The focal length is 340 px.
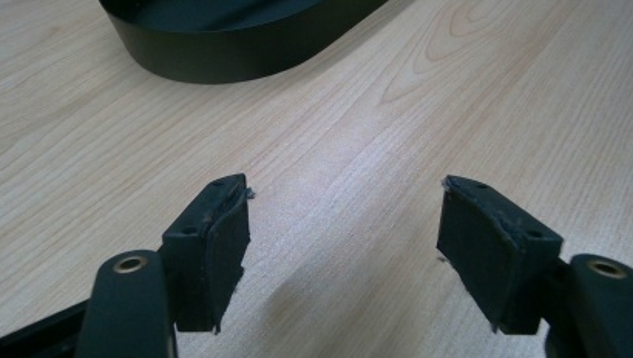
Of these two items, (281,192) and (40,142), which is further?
(40,142)

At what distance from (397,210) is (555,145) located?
0.084 m

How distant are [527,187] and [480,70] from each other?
7.7 centimetres

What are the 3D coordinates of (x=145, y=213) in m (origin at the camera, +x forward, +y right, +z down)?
(0.145, -0.075, 0.015)

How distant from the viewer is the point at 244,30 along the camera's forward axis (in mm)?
173

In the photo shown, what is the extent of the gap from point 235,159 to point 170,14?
0.463ft

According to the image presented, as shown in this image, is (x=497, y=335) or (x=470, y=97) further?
(x=470, y=97)

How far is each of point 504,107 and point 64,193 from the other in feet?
0.716

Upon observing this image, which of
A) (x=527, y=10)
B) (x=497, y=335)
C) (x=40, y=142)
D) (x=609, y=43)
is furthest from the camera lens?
(x=527, y=10)

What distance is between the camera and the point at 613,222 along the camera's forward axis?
13.5cm

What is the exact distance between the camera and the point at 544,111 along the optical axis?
16.9cm

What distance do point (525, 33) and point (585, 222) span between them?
129 millimetres

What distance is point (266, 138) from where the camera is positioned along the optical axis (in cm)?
16.7

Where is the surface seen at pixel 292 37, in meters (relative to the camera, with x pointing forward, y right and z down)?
(0.186, -0.013, -0.078)

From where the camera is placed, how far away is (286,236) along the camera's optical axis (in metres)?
0.137

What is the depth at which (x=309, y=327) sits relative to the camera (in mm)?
117

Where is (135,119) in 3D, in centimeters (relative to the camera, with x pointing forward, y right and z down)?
(17.8, -9.7, -3.2)

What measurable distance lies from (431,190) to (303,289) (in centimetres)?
6.9

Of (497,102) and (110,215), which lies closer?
(110,215)

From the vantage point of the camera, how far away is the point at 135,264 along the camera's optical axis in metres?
0.068

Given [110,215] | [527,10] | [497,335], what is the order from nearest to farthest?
[497,335] → [110,215] → [527,10]

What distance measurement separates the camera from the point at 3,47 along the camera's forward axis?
0.222m

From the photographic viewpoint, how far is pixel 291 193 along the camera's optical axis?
14.8 centimetres
